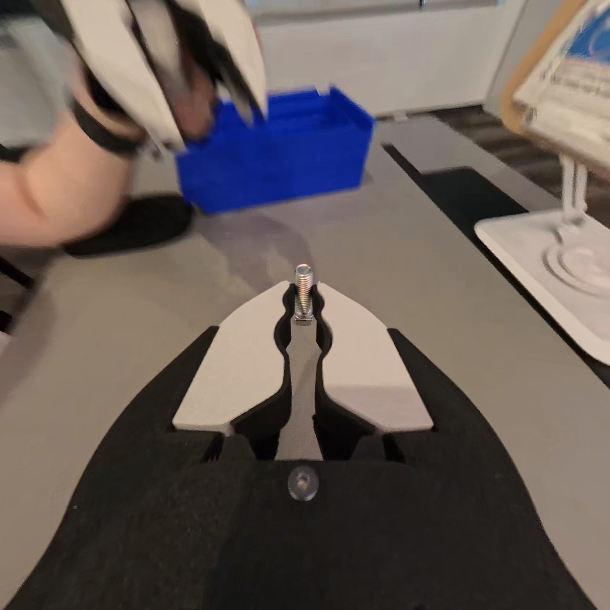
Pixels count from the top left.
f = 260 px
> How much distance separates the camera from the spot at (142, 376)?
I'd say 251 millimetres.
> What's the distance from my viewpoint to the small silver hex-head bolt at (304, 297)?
Roughly 136 millimetres.
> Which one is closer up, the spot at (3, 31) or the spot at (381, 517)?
That's the spot at (381, 517).
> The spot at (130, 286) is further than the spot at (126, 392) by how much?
86 millimetres.
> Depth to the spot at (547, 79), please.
241 millimetres.
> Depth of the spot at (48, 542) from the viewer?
Maybe 178 millimetres.
